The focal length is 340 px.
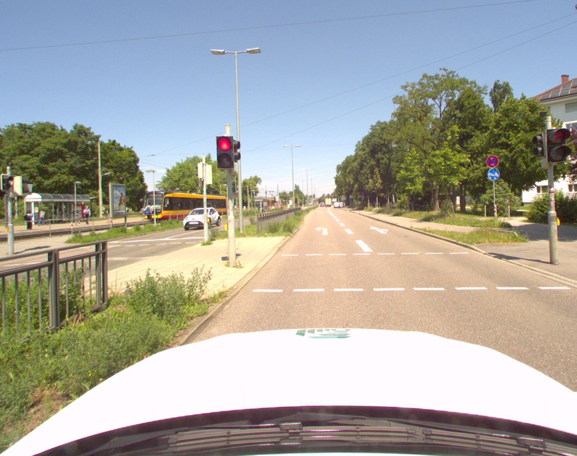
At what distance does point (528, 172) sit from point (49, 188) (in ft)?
204

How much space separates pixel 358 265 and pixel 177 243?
377 inches

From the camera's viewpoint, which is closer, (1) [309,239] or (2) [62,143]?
(1) [309,239]

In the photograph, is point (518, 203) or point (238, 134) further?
point (518, 203)

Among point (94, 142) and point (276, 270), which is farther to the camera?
point (94, 142)

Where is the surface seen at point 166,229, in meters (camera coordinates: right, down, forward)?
(-8.48, 0.02, 24.66)

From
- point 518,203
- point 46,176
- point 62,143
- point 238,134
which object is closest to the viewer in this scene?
point 238,134

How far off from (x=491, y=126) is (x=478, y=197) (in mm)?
8638

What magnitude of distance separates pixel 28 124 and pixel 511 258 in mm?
69384

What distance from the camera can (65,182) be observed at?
53.3 metres

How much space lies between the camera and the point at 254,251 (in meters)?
10.5

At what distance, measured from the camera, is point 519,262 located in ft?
25.0

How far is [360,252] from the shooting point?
394 inches

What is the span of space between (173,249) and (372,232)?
30.5 ft

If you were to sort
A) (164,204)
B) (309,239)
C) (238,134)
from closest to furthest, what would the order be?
(309,239)
(238,134)
(164,204)

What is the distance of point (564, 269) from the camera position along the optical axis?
6.66 m

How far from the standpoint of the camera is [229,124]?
26.1ft

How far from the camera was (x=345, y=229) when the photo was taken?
1877 centimetres

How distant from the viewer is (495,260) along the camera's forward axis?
26.8 feet

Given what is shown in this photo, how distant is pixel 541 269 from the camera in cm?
683

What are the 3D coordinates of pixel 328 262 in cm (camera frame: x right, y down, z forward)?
(105, 86, 849)

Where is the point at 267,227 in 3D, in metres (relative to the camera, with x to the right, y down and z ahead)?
(-0.88, -0.05, 15.86)

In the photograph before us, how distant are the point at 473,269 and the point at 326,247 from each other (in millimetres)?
5091
